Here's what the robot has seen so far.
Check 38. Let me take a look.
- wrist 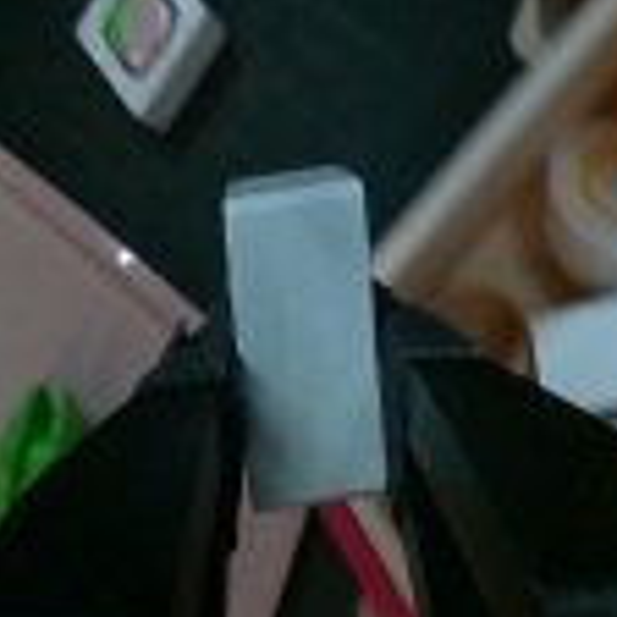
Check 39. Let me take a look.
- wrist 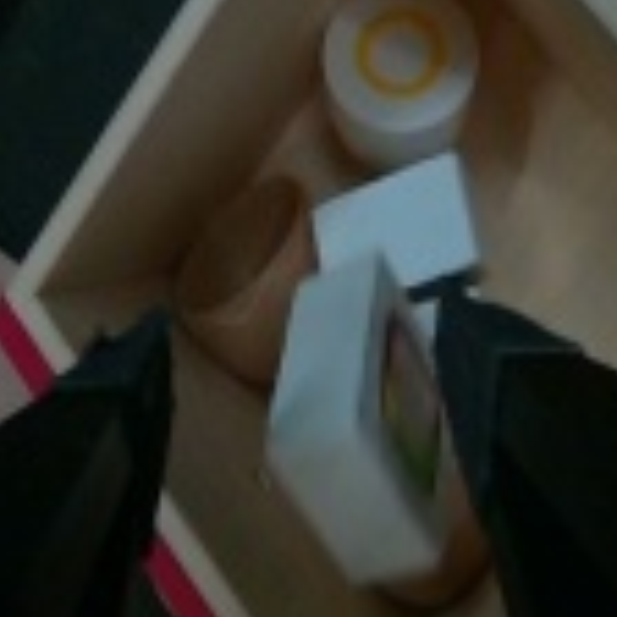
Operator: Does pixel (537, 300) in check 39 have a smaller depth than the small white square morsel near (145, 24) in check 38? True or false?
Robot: true
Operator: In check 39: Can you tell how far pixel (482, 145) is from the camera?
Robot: 235 mm
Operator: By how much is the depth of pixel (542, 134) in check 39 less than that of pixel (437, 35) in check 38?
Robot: 56 mm
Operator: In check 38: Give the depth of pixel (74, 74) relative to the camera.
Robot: 319 mm
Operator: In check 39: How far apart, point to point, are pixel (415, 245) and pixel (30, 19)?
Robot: 148 mm
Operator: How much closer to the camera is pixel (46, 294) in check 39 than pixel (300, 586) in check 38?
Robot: 107 mm
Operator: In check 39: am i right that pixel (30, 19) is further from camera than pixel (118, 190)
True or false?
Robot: true
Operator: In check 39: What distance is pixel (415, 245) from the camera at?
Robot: 204 mm
